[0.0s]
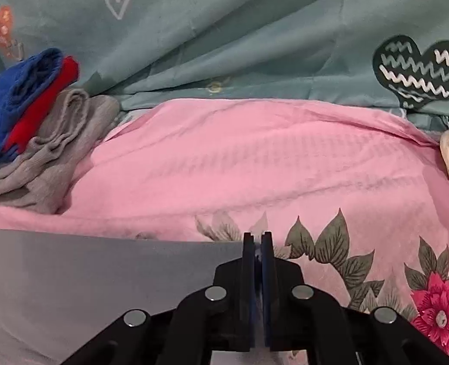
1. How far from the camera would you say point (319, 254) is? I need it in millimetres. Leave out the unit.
206
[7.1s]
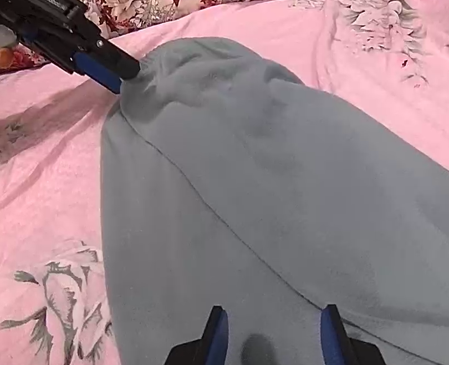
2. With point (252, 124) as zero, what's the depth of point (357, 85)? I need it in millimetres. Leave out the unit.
52
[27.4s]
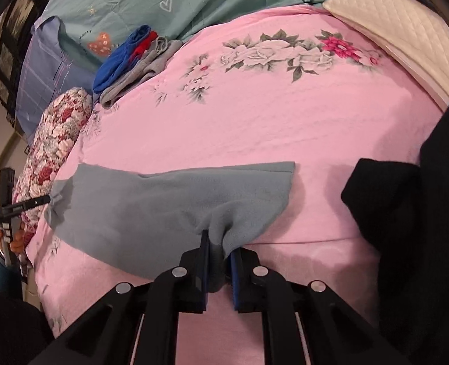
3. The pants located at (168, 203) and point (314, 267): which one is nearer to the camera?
point (314, 267)
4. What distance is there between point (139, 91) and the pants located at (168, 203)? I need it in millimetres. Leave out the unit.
389
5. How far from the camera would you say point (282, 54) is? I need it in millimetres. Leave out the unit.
239
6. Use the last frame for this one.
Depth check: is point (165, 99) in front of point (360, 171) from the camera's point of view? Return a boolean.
False
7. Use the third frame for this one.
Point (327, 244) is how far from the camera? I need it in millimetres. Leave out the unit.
103
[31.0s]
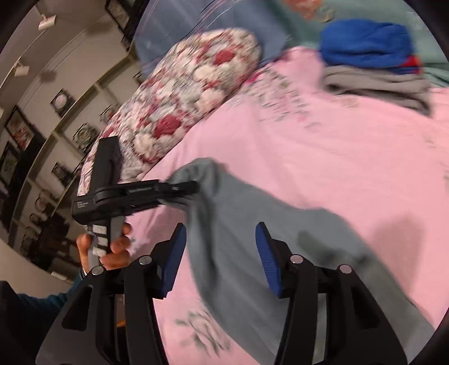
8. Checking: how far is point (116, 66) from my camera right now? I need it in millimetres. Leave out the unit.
1593
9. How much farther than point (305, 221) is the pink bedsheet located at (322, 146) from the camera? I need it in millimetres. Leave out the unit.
65
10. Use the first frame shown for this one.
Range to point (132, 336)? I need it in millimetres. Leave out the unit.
63
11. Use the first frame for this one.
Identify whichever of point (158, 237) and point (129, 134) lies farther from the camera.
point (129, 134)
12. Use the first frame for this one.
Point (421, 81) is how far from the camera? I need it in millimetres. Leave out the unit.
270
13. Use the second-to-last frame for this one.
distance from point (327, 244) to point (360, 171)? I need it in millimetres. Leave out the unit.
53
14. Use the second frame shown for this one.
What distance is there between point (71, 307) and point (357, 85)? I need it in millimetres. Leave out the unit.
282
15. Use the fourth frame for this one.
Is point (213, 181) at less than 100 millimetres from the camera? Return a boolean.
False
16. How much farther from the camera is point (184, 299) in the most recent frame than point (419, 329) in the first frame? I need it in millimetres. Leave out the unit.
41
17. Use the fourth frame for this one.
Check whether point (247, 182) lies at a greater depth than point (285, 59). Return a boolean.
False
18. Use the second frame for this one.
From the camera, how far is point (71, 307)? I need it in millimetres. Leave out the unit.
159
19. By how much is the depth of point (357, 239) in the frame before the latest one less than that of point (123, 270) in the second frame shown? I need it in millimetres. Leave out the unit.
79
